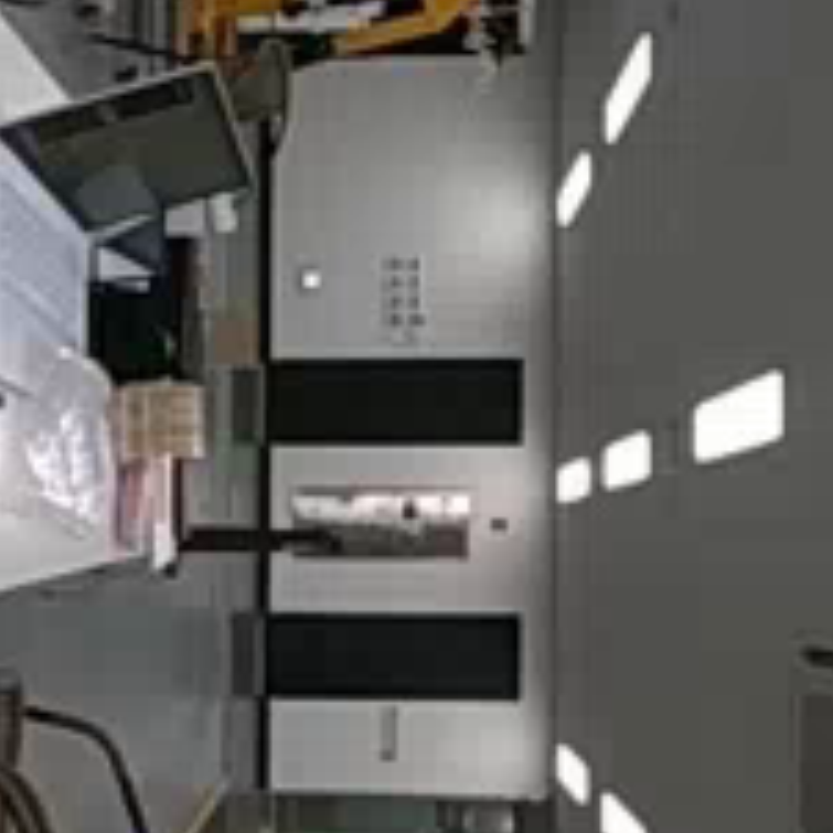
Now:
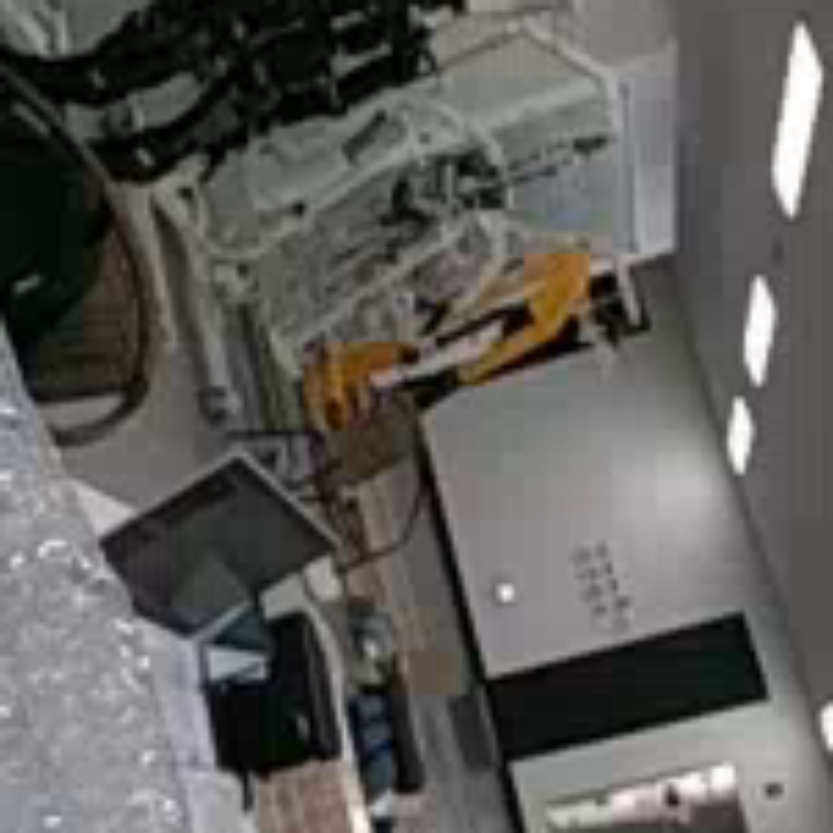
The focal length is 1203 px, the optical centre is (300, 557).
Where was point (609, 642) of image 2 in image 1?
[393, 354]
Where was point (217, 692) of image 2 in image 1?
[100, 292]
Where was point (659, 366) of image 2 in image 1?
[520, 94]
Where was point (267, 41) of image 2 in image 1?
out of view
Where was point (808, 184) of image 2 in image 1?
out of view
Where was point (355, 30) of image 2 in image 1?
out of view
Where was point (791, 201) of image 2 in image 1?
out of view
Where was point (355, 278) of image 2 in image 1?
out of view
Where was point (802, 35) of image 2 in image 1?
out of view
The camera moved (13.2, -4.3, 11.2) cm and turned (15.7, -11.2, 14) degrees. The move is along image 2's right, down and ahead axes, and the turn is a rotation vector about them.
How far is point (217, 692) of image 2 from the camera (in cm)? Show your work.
Match in image 1: (100, 292)
Lens distortion: small
With the camera's turn undone = (100, 292) rotated by (-15.7, 11.2, -14) degrees = (321, 651)
Parallax in x = 321 - 217 = 104 px
Pixels from centre = 321 - 300 = 21 px
Depth = (focal length * move right - pixels from centre * move ahead) / parallax = (1203 * 13.2 - 21 * 11.2) / 104 = (15879.6 - 235.2) / 104 = 15644.4 / 104 = 150.4 cm
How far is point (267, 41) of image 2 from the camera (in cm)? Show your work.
Match in image 1: out of view, so can't triangulate
Depth by eye ~ 308.8 cm
